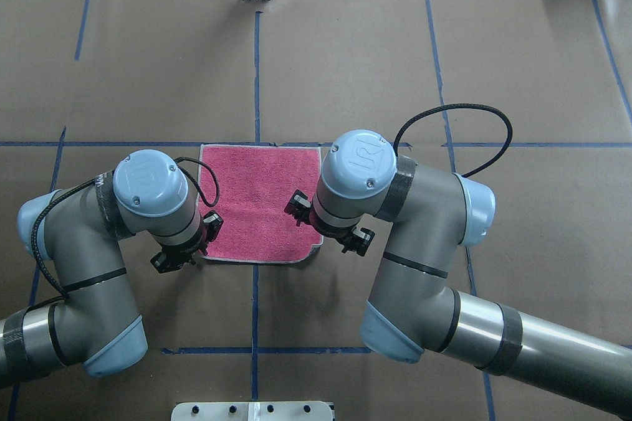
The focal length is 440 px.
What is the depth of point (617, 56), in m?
0.984
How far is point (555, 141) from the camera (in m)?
0.902
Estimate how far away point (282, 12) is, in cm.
102.3
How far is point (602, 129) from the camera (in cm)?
91.5
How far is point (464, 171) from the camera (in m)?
0.880
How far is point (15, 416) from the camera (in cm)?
71.3
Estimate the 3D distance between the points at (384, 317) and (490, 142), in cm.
58.4
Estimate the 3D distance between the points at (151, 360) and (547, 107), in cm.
94.8
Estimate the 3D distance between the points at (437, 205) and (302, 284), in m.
0.371
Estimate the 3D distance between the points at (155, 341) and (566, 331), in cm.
59.9
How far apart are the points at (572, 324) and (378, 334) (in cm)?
51.9
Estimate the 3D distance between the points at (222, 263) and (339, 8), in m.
0.660
